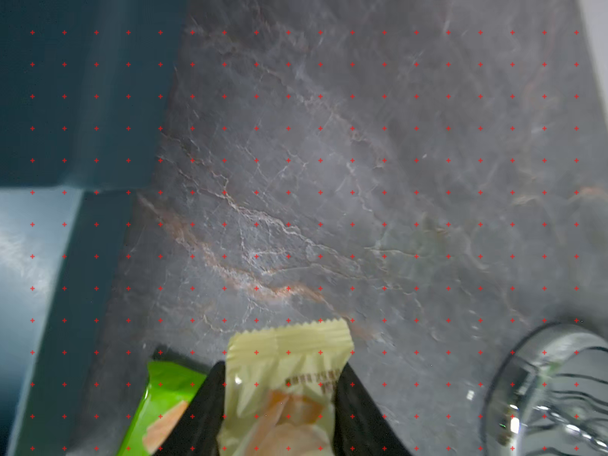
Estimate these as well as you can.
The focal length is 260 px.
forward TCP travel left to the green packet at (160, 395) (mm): 20
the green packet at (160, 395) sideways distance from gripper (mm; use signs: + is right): -64
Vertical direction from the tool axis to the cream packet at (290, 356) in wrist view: up
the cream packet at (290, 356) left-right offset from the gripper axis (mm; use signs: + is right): 2
